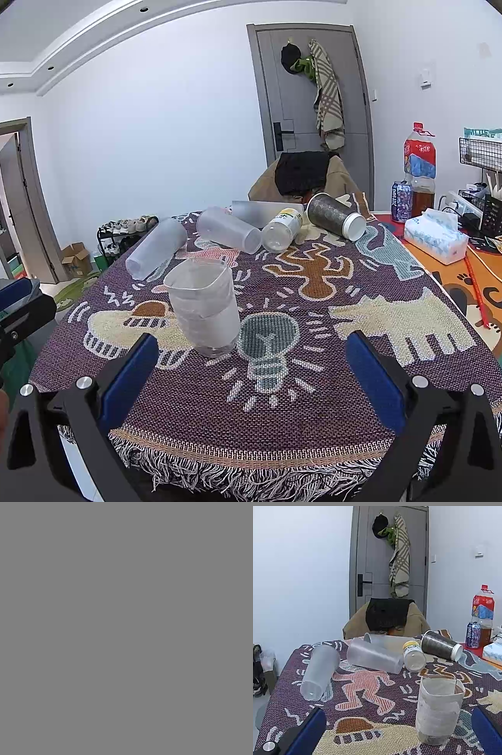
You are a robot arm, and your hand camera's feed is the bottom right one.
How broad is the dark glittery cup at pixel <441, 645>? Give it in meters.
Around 0.076 m, I'd say.
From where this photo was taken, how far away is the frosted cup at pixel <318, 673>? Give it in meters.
Estimated at 0.391 m.
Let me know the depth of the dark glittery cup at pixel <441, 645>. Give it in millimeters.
Somewhere near 614 mm.
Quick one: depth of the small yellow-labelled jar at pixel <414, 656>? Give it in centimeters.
The depth is 51.9 cm.
